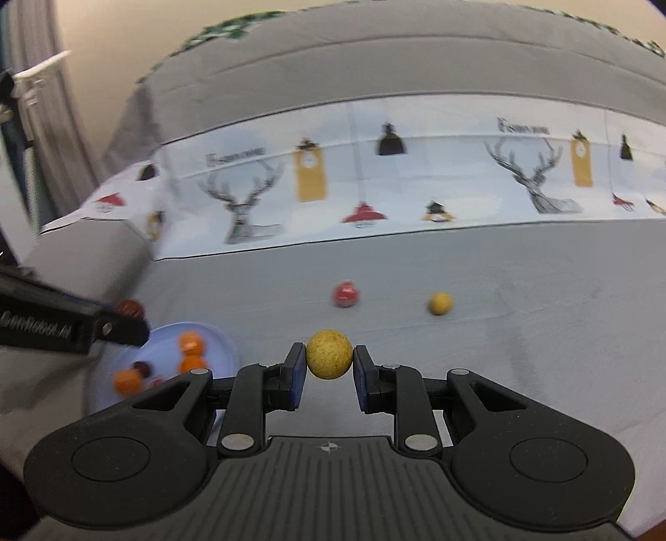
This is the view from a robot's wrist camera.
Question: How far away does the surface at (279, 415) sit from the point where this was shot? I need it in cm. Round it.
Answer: 29 cm

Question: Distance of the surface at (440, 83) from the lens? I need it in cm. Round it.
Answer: 49 cm

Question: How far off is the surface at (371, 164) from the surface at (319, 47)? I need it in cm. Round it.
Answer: 26 cm

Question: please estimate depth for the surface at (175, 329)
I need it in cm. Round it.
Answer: 38 cm

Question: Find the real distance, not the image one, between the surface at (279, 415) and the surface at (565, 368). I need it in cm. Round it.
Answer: 30 cm

